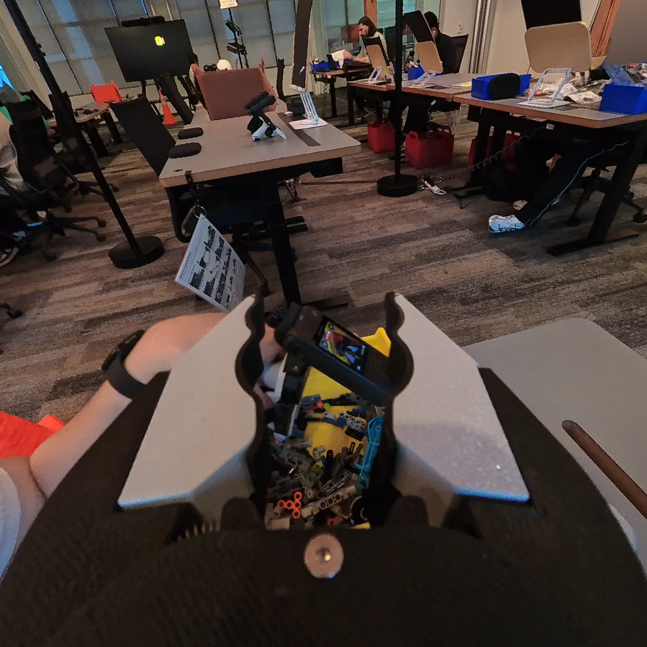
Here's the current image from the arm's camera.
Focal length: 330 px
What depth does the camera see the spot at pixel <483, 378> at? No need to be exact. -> 0.1 meters.
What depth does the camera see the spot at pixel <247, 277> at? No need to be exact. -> 2.1 meters.
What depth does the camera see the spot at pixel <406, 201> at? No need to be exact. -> 2.8 meters.
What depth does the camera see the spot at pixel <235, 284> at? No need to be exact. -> 1.5 meters.
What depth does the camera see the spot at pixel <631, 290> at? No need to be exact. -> 1.6 meters.
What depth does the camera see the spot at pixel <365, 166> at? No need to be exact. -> 3.7 meters.
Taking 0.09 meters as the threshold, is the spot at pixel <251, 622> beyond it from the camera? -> Nope.
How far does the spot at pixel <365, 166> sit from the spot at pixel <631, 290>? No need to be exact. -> 2.8 meters.
